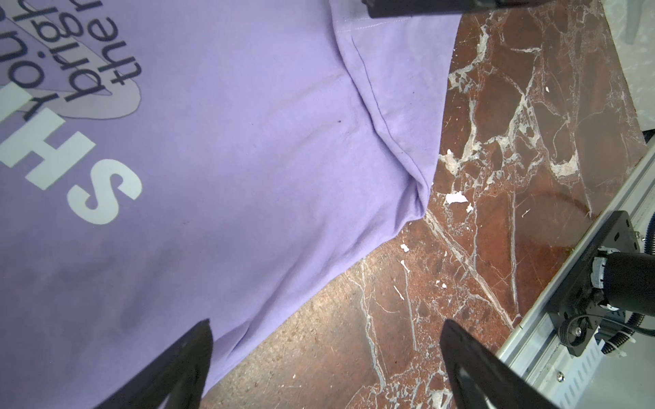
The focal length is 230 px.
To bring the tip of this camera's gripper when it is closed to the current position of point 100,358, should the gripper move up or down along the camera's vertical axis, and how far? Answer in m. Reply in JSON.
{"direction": "down", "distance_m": 0.029}

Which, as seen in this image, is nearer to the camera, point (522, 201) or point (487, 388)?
point (487, 388)

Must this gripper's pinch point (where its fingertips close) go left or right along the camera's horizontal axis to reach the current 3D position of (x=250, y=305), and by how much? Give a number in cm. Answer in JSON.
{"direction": "left", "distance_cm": 5.0}

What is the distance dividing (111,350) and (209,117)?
5.45 inches

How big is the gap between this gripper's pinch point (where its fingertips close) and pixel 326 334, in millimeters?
87

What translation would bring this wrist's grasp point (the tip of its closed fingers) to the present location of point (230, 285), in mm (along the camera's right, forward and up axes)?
(-62, 55, 1)

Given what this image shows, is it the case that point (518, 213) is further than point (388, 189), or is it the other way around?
point (518, 213)

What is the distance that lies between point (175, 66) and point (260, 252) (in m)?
0.123

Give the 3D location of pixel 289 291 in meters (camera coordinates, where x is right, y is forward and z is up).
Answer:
(-0.026, 0.162, -0.058)

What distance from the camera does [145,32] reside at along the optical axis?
0.139 m

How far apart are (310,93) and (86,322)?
189 mm

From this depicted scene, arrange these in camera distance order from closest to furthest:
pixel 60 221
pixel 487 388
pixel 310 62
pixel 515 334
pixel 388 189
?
pixel 487 388, pixel 60 221, pixel 310 62, pixel 388 189, pixel 515 334

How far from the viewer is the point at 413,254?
0.661 ft

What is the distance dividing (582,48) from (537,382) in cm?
40.3

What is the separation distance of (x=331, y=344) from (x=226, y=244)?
10.4 centimetres

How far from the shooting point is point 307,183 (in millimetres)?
170

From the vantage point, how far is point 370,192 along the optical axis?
0.189 meters

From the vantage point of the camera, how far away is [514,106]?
25.8 centimetres

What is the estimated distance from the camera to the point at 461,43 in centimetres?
23.3

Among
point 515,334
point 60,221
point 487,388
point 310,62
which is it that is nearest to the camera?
point 487,388

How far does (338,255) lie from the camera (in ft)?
0.580

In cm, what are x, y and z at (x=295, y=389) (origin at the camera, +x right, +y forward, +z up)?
(-2.1, 16.1, -12.3)

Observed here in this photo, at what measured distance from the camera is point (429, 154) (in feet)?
0.695

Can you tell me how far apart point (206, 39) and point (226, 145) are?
0.215 ft

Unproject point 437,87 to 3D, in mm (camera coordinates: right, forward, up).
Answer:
(106, 219, 104)

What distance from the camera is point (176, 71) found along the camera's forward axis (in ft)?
0.470
